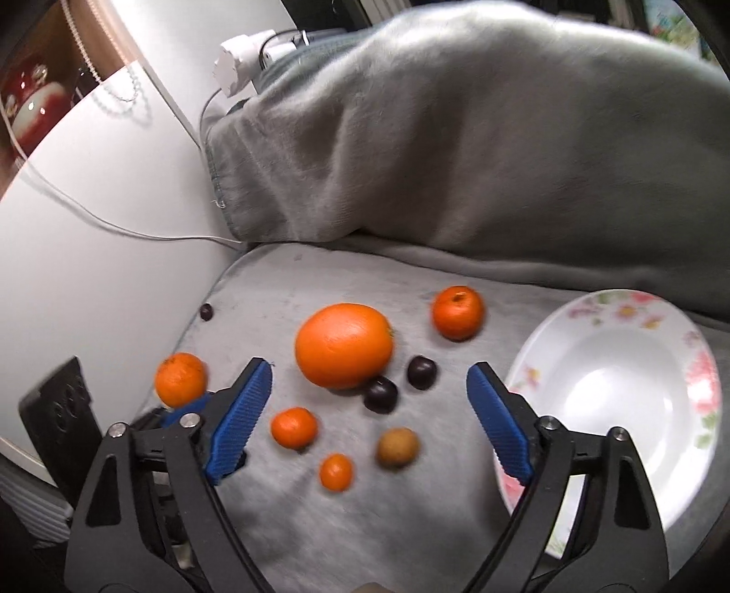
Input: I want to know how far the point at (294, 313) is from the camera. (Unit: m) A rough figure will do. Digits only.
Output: 0.30
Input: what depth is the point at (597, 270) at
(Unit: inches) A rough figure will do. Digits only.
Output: 7
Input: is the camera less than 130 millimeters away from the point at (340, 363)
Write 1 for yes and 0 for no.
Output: 0
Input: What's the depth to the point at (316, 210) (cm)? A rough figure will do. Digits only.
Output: 28
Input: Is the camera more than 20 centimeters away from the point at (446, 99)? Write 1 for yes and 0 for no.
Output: 0
